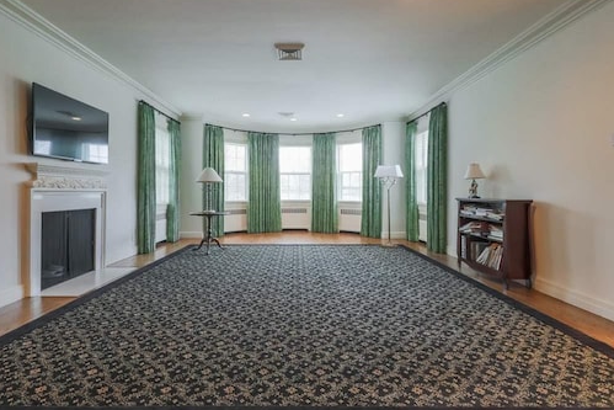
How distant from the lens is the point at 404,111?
647 cm

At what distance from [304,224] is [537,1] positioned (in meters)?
6.22

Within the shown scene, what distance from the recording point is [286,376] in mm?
1877

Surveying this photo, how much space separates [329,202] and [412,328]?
5527 mm

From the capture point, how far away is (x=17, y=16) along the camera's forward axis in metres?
2.68

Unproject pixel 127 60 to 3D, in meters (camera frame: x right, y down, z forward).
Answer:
(-2.15, -1.72, 3.77)

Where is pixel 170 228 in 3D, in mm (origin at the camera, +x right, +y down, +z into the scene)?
(-2548, 427, 6100)

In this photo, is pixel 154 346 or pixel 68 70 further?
pixel 68 70

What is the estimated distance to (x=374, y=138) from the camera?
730 cm

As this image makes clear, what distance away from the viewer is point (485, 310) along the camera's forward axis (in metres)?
2.93

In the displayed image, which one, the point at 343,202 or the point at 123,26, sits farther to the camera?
the point at 343,202

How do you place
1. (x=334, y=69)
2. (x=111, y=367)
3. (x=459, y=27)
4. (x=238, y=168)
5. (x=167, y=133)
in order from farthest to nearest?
1. (x=238, y=168)
2. (x=167, y=133)
3. (x=334, y=69)
4. (x=459, y=27)
5. (x=111, y=367)

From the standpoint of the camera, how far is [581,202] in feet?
10.1

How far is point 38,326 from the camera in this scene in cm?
235

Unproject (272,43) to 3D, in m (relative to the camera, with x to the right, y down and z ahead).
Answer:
(-0.37, -1.67, 3.39)

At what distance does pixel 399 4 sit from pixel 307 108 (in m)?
3.42

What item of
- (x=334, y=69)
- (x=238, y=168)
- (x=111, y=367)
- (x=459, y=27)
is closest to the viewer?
(x=111, y=367)

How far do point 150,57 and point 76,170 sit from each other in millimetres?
1526

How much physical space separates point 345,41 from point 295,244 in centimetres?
366

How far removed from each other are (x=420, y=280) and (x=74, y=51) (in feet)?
14.7

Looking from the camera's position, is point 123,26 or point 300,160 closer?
point 123,26

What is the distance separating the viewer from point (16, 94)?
2781 millimetres

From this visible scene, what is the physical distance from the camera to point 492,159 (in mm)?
4237
